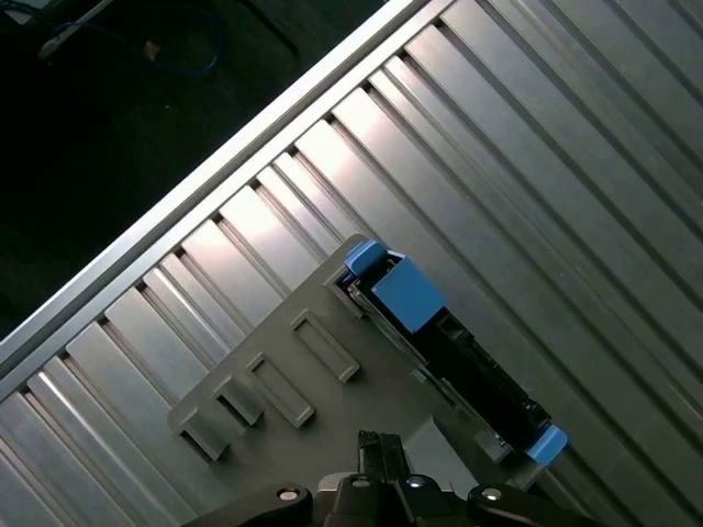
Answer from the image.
Are the camera and the spot at pixel 144,429 separated by more than 500 mm?
A: No
B: Yes
-> A: No
Along the viewing direction, how far away is the spot at pixel 330,41?
A: 1195 mm
B: 563 mm
-> A: 1195 mm
please estimate depth for the spot at pixel 387,113
A: 179 mm
B: 349 mm
C: 681 mm
-> B: 349 mm
how far away is the spot at pixel 683,323 from the camera in this shot
A: 343 mm
B: 563 mm
C: 127 mm
D: 208 mm
-> A: 343 mm
Depth to the spot at pixel 269,19, please.
A: 1196 mm
B: 782 mm
-> A: 1196 mm
